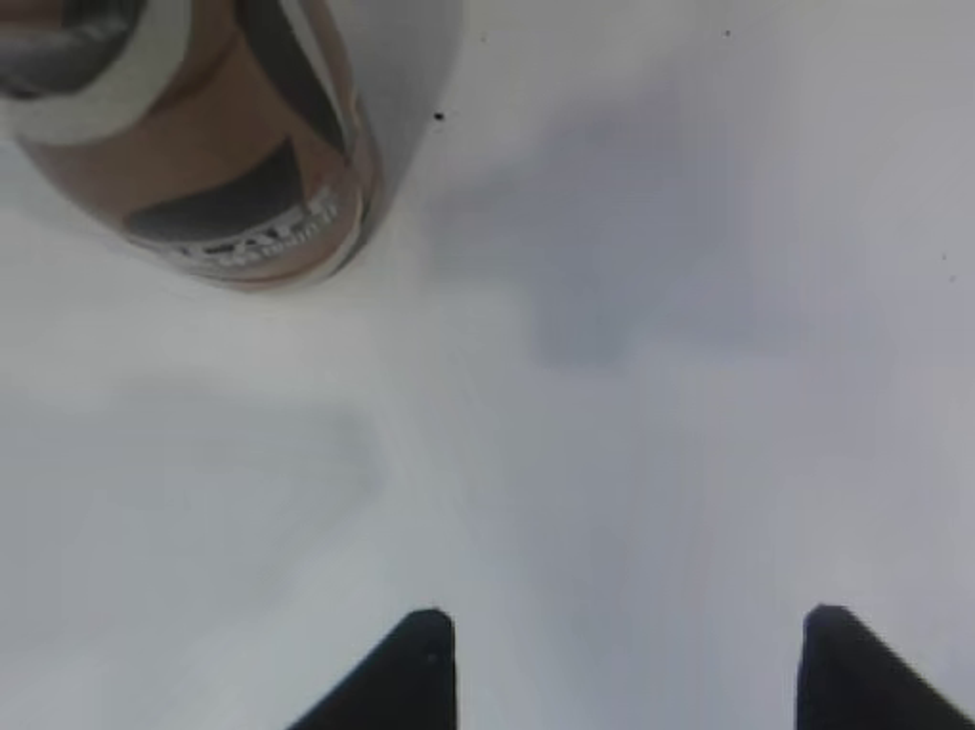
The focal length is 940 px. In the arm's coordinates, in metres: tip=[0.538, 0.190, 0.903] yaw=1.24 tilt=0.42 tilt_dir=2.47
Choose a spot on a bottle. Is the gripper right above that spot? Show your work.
Bottle: pixel (201, 125)
Spot straight below the gripper: (551, 560)
Offset right in the picture ~ -0.060 m
Offset up in the picture ~ 0.076 m
Picture right, in the arm's axes = (cos(yaw), sin(yaw)) = (cos(1.24), sin(1.24)) = (0.325, 0.946)
Picture up, in the arm's axes = (-sin(yaw), cos(yaw)) = (-0.946, 0.325)
Move = offset right * picture right + offset up * picture up = -0.060 * (0.325, 0.946) + 0.076 * (-0.946, 0.325) = (-0.091, -0.032) m
Goal = tip + move = (0.538, 0.190) + (-0.091, -0.032) = (0.447, 0.158) m
Distance to move = sqrt((-0.091)**2 + (-0.032)**2) = 0.096 m
Lined up (within 0.02 m)? 0.096 >= 0.02, so no
